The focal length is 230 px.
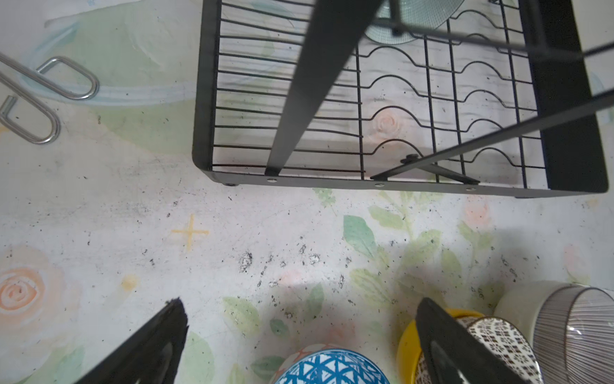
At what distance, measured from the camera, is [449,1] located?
0.243m

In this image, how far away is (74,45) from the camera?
0.719ft

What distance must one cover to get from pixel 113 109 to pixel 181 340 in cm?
22.9

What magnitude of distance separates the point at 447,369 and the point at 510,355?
0.647ft

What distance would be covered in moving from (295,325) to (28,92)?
1.056ft

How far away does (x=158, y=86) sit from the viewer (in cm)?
23.2

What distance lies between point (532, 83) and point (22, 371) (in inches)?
23.63

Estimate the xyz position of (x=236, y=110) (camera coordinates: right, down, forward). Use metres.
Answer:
(-0.069, -0.074, 0.225)

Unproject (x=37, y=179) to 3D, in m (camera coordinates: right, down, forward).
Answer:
(-0.239, -0.011, 0.204)

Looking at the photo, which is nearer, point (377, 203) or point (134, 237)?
point (134, 237)

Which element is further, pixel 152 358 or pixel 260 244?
pixel 260 244

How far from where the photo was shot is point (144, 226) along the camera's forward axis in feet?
0.717

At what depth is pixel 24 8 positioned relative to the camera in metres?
0.212

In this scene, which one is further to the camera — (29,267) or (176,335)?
(29,267)

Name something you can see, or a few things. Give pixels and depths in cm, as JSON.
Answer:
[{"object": "cream bowl", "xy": [516, 305], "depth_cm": 25.1}]

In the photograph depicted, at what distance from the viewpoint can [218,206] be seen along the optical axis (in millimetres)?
234

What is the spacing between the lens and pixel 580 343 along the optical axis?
0.665 feet

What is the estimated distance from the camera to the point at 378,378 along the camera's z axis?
19.0cm
